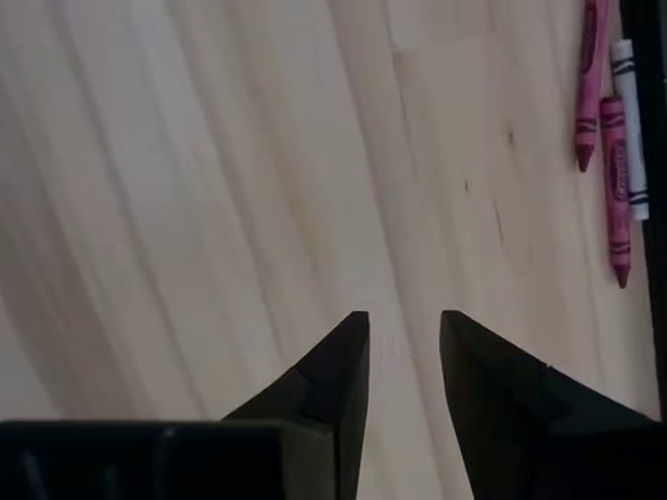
Should a person facing the camera turn left to look at the white-tipped crayon at 620,50?
yes
To push the red-pink crayon at 612,103 aside, should the gripper travel along the left or right part of the frame?
right
Is the gripper's horizontal pixel coordinate smaller or larger than the white-tipped crayon at 620,50's, when x is measured from the right edge of the camera image?
larger
Which side of centre, left or right, is the only one the red-pink crayon at 612,103 is absent from?
left
